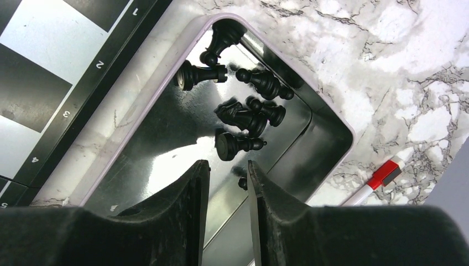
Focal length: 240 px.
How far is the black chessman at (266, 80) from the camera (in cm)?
15.0
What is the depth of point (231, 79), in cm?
15.6
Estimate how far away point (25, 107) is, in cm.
11.7
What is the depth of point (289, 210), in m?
0.072
